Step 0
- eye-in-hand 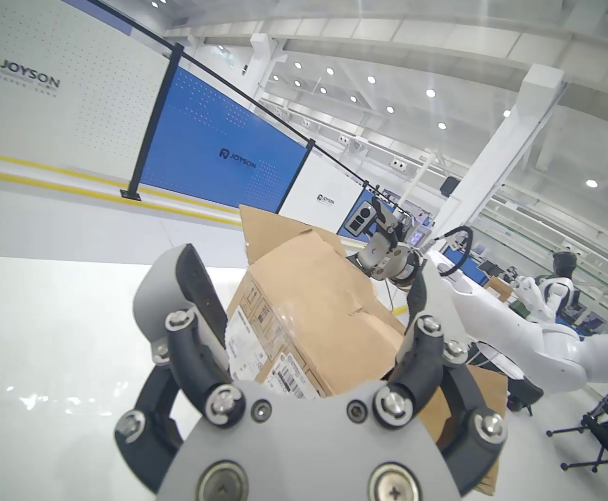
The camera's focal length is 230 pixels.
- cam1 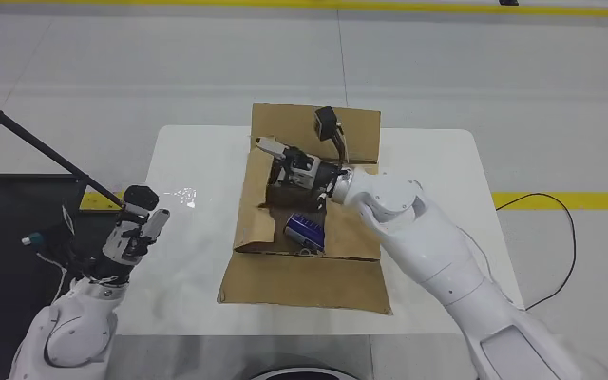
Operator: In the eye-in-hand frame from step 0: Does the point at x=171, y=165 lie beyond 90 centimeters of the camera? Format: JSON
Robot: {"estimate": true}
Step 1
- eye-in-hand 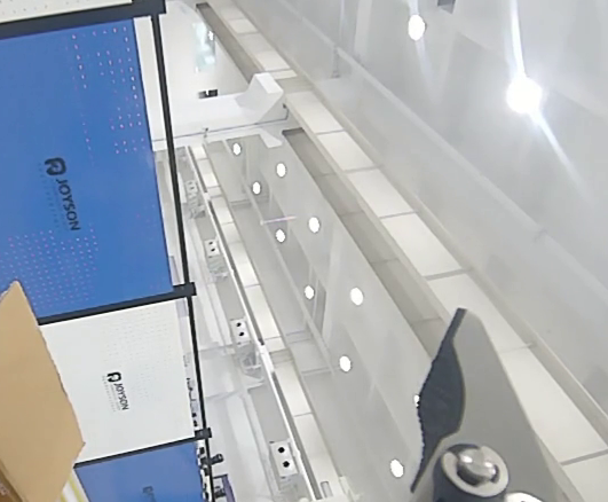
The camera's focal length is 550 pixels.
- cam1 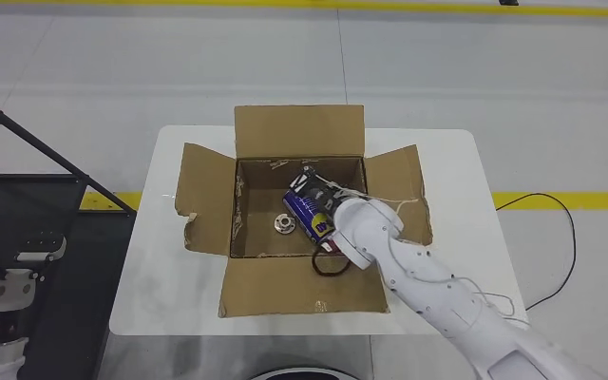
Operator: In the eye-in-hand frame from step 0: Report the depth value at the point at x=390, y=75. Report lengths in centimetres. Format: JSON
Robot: {"estimate_cm": 713}
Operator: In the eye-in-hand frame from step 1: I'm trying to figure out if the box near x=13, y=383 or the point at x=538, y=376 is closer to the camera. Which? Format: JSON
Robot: {"estimate": "box near x=13, y=383"}
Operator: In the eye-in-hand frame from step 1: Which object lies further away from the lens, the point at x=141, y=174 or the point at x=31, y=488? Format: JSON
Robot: {"estimate": "point at x=141, y=174"}
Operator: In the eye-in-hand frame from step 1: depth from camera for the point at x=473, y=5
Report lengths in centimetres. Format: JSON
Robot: {"estimate_cm": 920}
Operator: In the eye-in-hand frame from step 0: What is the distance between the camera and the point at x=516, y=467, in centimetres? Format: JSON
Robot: {"estimate_cm": 138}
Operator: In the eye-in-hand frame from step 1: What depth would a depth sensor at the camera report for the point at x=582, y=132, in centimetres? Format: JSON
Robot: {"estimate_cm": 826}
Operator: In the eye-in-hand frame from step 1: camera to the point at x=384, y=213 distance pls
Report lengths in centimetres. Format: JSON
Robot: {"estimate_cm": 1004}
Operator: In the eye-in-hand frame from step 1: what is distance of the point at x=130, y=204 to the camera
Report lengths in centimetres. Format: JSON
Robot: {"estimate_cm": 251}
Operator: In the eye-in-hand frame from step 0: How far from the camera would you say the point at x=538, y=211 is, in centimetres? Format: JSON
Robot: {"estimate_cm": 595}
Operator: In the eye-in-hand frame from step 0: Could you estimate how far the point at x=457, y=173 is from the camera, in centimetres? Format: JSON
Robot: {"estimate_cm": 691}
